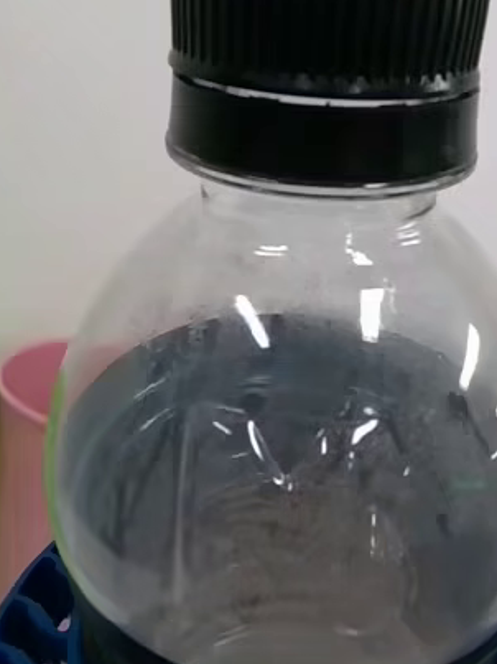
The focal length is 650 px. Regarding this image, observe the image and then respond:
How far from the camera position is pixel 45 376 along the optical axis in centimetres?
45.2

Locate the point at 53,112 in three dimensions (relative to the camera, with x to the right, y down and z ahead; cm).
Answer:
(-13.3, -15.1, 44.9)

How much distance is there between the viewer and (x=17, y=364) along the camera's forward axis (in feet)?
1.377

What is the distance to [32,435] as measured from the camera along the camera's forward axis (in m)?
0.353

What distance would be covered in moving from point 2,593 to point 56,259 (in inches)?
8.76

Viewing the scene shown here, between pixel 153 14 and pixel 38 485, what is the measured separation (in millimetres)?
312

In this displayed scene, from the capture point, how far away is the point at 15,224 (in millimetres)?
467

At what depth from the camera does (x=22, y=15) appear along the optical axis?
1.397 ft

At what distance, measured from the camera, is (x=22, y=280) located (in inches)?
18.90

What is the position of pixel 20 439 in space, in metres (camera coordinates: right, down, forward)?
(-0.122, 0.057, 0.360)

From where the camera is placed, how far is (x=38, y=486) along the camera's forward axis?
1.173ft

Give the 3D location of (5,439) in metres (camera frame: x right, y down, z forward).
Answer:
(-0.133, 0.058, 0.369)

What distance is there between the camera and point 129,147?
1.519ft

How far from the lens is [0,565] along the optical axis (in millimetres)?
386
